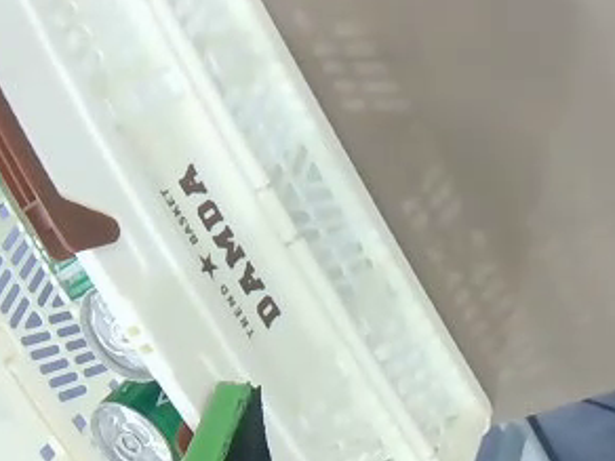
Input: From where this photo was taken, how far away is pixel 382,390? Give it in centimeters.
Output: approx. 36.6 centimeters
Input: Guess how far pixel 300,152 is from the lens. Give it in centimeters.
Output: approx. 38.5 centimeters
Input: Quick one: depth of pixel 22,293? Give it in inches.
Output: approx. 19.5 inches
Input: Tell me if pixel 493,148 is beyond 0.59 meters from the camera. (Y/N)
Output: N
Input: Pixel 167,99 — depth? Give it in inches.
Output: approx. 12.4 inches
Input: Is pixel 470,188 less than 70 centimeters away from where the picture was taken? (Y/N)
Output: Y
